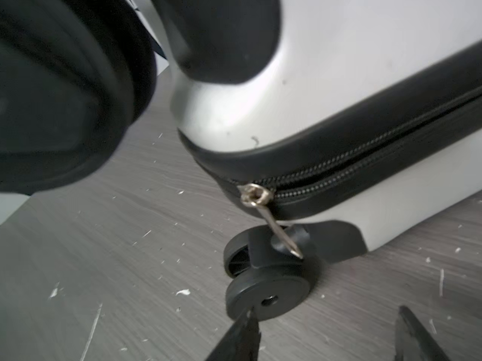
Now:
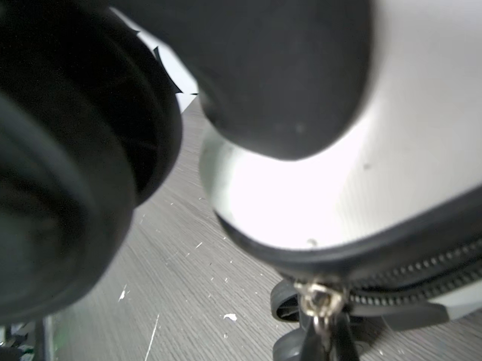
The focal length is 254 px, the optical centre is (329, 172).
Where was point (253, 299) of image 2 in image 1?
[207, 273]
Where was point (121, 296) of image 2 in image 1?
[53, 294]
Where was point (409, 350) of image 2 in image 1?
[345, 290]
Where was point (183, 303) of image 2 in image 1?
[130, 289]
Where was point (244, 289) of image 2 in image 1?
[197, 266]
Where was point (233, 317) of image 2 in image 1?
[186, 292]
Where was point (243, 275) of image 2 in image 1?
[196, 254]
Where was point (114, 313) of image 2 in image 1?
[44, 312]
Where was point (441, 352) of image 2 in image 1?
[370, 287]
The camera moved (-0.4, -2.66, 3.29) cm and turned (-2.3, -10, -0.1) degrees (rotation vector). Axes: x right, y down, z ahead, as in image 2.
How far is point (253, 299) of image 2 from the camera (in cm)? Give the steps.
Same point in image 1: (207, 273)
Lens distortion: small, but non-square pixels can throw off triangulation
Depth by eye ≈ 22.7 cm
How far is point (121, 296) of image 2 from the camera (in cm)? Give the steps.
Same point in image 1: (53, 294)
Lens distortion: small, but non-square pixels can throw off triangulation
Depth by eye ≈ 32.4 cm
